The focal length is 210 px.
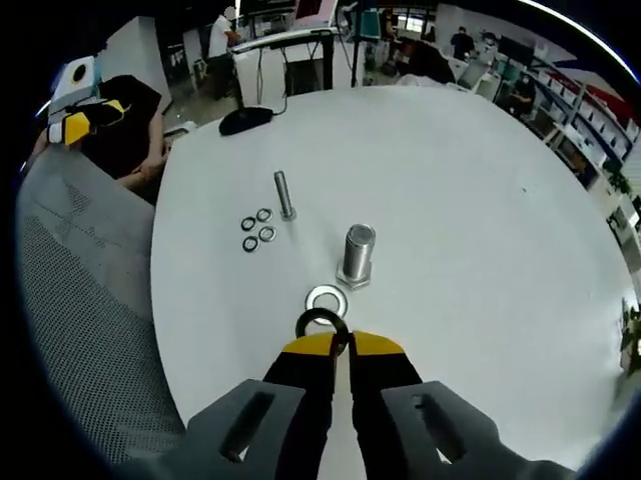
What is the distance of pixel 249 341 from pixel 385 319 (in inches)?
4.68

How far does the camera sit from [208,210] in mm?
234

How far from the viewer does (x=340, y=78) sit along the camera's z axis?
1.701 meters

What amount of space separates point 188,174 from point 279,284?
0.261 m

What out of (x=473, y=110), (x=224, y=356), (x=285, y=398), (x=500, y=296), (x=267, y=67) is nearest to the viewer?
(x=285, y=398)

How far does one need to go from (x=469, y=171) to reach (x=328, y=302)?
0.305 metres

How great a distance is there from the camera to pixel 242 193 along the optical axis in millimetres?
248

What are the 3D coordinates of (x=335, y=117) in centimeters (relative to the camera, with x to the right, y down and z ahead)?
(-0.1, -23.5, 36.2)

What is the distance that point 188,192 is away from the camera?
25.3 centimetres

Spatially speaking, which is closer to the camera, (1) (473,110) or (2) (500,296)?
(2) (500,296)

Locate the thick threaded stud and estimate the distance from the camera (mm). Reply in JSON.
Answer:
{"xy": [356, 253], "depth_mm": 142}

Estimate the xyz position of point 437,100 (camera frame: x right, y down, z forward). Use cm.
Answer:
(30.7, -41.9, 48.5)

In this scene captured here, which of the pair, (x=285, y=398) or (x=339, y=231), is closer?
(x=285, y=398)

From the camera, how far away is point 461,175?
11.04 inches

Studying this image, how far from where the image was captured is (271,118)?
0.358 metres

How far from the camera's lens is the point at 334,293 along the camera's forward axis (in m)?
0.182

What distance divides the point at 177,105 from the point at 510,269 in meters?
4.839

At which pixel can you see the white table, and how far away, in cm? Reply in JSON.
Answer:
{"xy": [481, 200], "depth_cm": 25.3}

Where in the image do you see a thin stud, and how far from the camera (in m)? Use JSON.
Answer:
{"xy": [284, 195], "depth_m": 0.196}

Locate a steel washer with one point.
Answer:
[322,323]

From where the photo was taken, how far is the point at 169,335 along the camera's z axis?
5.80 inches
